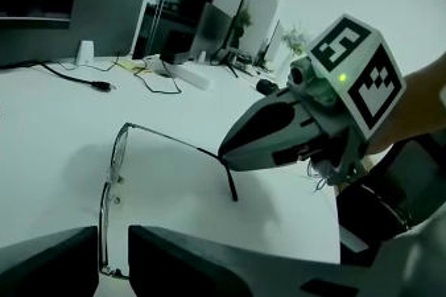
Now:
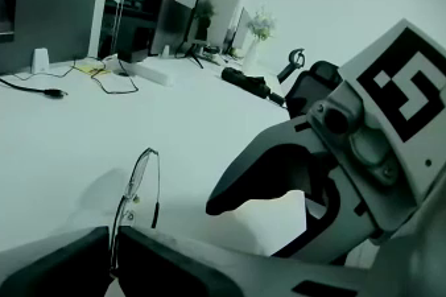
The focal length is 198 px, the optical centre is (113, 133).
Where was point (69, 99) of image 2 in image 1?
[115, 93]
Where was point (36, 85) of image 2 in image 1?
[82, 76]
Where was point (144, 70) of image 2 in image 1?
[185, 73]
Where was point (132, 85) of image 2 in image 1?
[175, 86]
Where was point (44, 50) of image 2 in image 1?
[90, 43]
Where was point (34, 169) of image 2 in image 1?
[88, 158]
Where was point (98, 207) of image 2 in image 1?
[155, 203]
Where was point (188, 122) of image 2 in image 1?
hidden
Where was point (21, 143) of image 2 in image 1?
[73, 131]
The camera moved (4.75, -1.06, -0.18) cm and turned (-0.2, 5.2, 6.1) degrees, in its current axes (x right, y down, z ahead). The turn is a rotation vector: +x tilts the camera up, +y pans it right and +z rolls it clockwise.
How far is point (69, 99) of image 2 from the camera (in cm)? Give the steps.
Same point in image 1: (115, 93)
Lens distortion: small
Corrected for the turn = (115, 93) rotated by (0.2, -5.2, -6.1) degrees = (93, 93)
Parallax in x = 93 − 69 = 24 px
Pixels from centre = 93 − 113 = -20 px
Depth = (focal length × move right − pixels from centre × move ahead) ÷ parallax = (198 × 4.75 − (-20) × (-0.18)) ÷ 24 = (940.5 − 3.6) ÷ 24 = 936.9 ÷ 24 = 39.0 cm
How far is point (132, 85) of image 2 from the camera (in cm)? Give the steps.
Same point in image 1: (175, 86)
Lens distortion: small
Corrected for the turn = (175, 86) rotated by (0.2, -5.2, -6.1) degrees = (151, 81)
Parallax in x = 151 − 132 = 19 px
Pixels from centre = 151 − 113 = 38 px
Depth = (focal length × move right − pixels from centre × move ahead) ÷ parallax = (198 × 4.75 − 38 × (-0.18)) ÷ 19 = (940.5 − (-6.84)) ÷ 19 = 947.34 ÷ 19 = 49.9 cm
